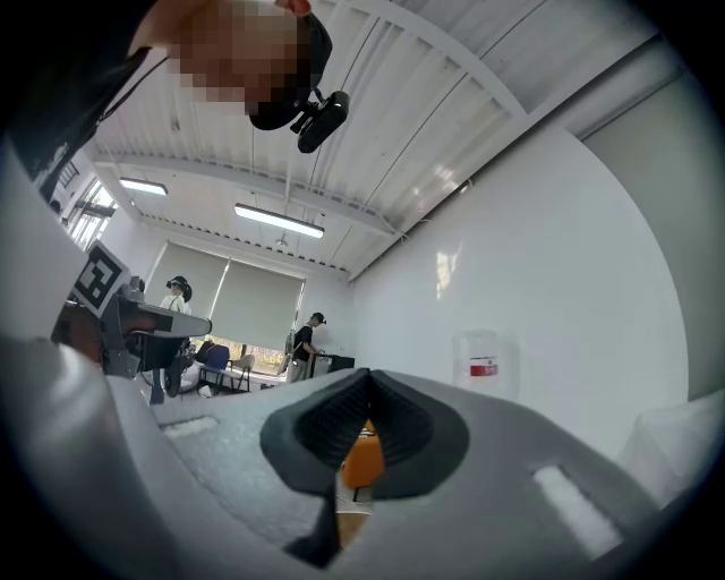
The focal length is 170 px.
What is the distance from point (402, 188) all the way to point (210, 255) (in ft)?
13.48

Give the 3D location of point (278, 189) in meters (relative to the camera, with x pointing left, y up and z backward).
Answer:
(1.053, 1.155, -1.745)

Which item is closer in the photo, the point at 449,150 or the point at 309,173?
the point at 449,150

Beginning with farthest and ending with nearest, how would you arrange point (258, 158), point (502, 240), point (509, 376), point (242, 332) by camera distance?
point (242, 332) > point (258, 158) > point (502, 240) > point (509, 376)

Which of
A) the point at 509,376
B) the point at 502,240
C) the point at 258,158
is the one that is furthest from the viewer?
the point at 258,158

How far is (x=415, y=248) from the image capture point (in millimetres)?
2096

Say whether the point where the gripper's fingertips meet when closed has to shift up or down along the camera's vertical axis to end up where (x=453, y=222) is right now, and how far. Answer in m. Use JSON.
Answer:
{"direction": "up", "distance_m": 0.705}

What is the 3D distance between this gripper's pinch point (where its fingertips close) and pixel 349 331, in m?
3.54

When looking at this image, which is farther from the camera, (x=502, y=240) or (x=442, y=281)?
(x=442, y=281)

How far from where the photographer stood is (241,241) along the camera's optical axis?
3099 mm

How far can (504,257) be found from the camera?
102.1 cm

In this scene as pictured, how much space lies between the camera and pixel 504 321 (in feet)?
3.06

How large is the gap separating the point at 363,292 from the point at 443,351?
2.17 m

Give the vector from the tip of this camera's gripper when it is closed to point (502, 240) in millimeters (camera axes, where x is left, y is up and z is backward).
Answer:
(-1018, 395, -948)

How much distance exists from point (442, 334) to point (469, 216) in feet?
3.64

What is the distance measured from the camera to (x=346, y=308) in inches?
147.48

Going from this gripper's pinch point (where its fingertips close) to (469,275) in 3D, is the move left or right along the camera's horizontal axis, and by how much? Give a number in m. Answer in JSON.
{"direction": "right", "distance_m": 0.853}

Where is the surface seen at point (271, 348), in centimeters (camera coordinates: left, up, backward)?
(191.7, -124.4, -307.4)

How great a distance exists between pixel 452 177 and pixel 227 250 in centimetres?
430.1

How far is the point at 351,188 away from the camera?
74.39 inches

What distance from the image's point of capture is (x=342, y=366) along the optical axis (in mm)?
2777

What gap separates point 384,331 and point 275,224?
6.628 feet

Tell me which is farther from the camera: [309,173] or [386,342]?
[386,342]

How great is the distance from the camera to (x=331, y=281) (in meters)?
3.83

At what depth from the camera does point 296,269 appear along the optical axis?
3650 millimetres

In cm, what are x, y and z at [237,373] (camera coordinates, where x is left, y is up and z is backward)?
(221.0, -148.3, -232.9)

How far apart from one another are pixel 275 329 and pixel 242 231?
204.4 centimetres
